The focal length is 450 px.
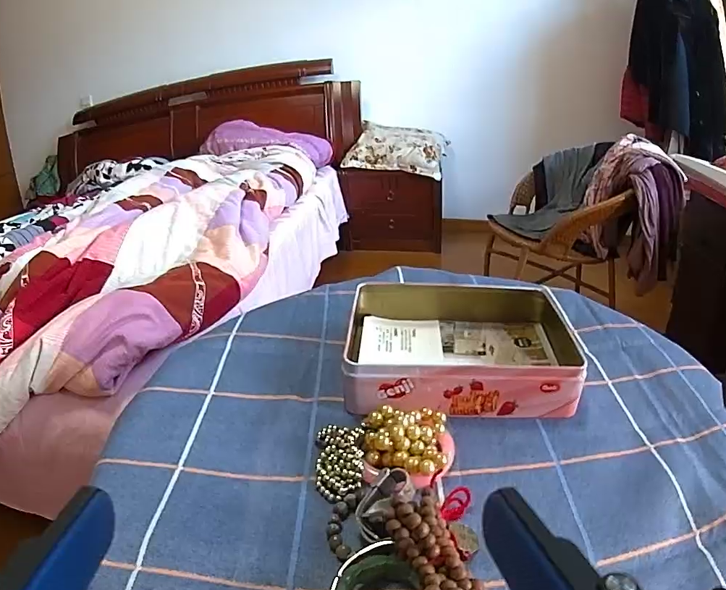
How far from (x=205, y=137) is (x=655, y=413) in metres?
2.51

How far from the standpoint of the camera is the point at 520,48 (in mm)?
2156

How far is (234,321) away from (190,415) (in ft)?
0.48

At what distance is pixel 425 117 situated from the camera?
7.828 feet

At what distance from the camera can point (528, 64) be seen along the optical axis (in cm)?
218.6

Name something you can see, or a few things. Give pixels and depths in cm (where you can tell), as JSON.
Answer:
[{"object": "red cord", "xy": [454, 501]}, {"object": "brown wooden strand", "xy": [441, 574]}, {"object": "dull metallic strand", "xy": [336, 459]}, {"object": "tin", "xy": [463, 349], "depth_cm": 42.4}]

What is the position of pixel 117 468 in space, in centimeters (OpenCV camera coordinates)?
(-17.7, 12.3, 26.8)

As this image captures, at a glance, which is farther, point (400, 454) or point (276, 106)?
point (276, 106)

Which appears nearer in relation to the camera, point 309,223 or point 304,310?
point 304,310

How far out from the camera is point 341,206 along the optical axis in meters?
2.20

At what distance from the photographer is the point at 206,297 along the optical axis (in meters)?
0.75

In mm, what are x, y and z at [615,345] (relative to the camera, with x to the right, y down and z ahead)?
(272, 42, 416)

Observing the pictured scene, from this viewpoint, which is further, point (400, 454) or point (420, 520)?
point (400, 454)

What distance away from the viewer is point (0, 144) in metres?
2.46

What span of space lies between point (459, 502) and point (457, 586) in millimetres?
84

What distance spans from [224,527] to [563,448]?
250 mm

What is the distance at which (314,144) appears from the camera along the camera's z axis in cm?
205.5

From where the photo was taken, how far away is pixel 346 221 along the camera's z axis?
2249mm
